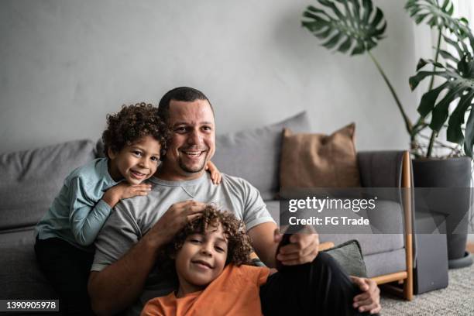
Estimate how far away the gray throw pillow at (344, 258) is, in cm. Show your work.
Edges: (348, 240), (364, 277)
True size ~ 11.3 cm
Size in pixels = sqrt((364 - 348)**2 + (277 - 240)**2) = 40 px
Focal length ~ 430 px
Depth = focal length * true size / size in pixels = 430 * 11.3 / 40 = 121.5 cm
